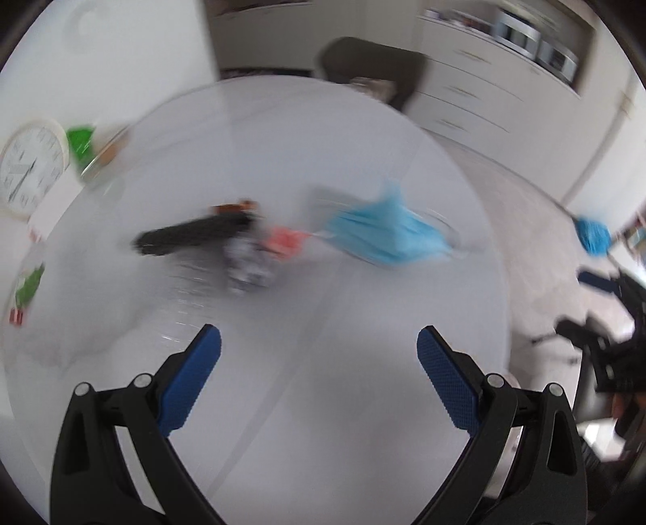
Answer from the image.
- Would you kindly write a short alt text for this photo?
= A two-fingered gripper reaches over a round white table with a blue face mask and a few small items on it.
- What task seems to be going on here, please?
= Possibly clearing items off a table
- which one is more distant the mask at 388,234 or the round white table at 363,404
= mask
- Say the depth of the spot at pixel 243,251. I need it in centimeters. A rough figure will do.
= 26
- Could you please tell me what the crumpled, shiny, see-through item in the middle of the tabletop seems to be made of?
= It seems to be made of thin clear plastic.
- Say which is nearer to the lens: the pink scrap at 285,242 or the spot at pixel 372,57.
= pink scrap at 285,242
